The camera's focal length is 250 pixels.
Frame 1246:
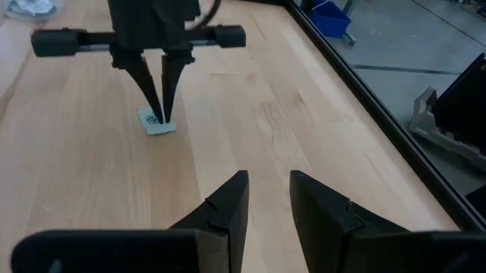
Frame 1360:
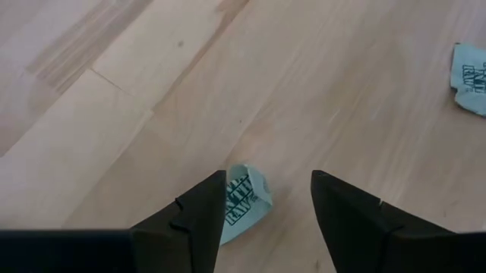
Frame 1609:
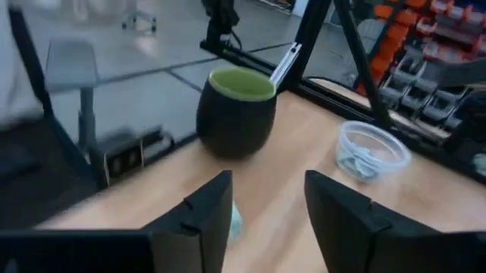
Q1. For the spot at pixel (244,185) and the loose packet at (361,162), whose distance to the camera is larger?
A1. loose packet at (361,162)

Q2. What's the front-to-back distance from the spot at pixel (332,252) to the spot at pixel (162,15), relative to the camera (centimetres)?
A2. 376.7

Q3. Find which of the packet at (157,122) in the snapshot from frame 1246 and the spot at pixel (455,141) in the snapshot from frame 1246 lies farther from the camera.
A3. spot at pixel (455,141) in the snapshot from frame 1246

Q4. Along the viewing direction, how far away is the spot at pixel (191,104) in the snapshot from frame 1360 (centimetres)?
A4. 13.8

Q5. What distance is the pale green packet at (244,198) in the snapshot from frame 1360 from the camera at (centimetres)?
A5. 12.4

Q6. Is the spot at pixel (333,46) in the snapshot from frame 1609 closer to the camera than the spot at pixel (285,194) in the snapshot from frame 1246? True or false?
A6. False.

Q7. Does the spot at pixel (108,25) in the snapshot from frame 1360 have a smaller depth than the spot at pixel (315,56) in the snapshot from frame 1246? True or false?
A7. True.

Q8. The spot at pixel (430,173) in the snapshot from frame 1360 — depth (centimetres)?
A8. 14.1

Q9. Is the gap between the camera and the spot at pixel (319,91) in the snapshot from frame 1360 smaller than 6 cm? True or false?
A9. False.

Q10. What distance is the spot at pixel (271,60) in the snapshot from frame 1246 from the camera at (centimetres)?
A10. 44.9

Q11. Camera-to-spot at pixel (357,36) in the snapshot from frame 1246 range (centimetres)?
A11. 268.3

